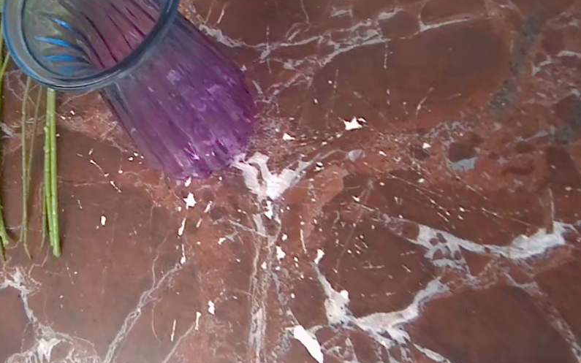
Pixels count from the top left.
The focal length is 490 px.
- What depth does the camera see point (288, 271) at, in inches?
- Maybe 16.1in.
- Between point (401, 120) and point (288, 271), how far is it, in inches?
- roughly 5.4in
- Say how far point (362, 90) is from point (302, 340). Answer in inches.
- 7.3in
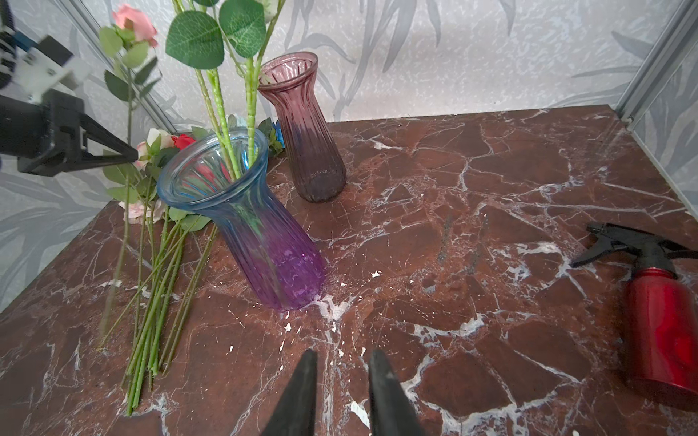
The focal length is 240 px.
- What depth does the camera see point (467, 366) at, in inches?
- Maybe 10.9in.
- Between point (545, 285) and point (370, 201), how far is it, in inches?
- roughly 10.6in
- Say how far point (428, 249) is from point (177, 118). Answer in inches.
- 34.4in
